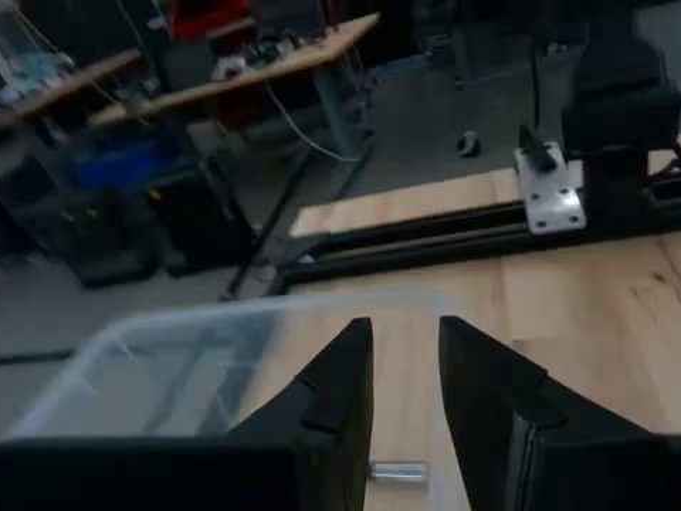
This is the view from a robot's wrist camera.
The 3D distance between point column 88, row 58 and point column 256, row 142 comes to 5 ft.
Of point column 88, row 58 and point column 603, row 124, the one sitting further away is point column 88, row 58.
Point column 256, row 142 appears at a camera distance of 11 ft.
A straight line from point column 603, row 124 to point column 267, row 37 would be 7 ft long.
The camera sees point column 453, row 50 at a depth of 11 ft.
The estimated depth of point column 331, row 234 from the camera is 2 ft.
In the real scene, point column 336, row 268 and point column 453, row 50 are separated by 11 ft, point to point.
Out of point column 336, row 268 and point column 267, row 37, closest to the camera is point column 336, row 268.
